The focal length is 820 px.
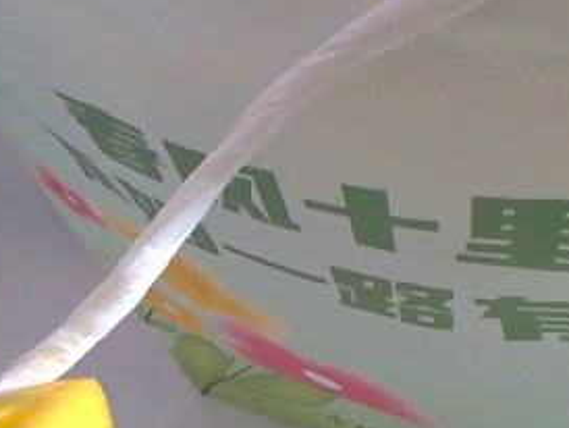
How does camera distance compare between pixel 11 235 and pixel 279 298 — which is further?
pixel 11 235

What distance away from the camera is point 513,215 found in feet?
0.375

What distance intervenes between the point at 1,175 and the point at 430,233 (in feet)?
1.139

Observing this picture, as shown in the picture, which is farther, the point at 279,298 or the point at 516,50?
the point at 279,298

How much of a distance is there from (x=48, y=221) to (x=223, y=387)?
0.151m

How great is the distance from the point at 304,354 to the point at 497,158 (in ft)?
0.376

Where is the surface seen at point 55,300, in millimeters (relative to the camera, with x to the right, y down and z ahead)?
(-100, 37, 377)

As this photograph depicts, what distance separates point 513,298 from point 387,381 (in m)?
0.072

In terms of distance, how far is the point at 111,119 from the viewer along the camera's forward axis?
0.420ft

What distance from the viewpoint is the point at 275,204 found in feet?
0.442

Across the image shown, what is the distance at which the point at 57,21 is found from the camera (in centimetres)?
11.0

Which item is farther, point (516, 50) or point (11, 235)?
point (11, 235)

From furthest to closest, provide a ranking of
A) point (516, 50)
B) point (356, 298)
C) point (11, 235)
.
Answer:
point (11, 235), point (356, 298), point (516, 50)

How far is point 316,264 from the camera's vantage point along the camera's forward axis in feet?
0.496

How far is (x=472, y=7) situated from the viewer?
0.269 feet

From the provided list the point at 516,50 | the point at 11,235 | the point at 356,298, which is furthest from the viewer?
the point at 11,235

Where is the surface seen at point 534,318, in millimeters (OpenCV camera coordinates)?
(44, 18, 143)

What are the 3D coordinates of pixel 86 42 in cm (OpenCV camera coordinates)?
(-2.7, -2.3, 11.1)

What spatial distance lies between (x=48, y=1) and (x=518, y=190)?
6.7 cm

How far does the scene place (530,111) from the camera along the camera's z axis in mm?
94

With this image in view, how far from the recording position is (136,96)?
119mm

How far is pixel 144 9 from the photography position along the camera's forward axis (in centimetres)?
9.9
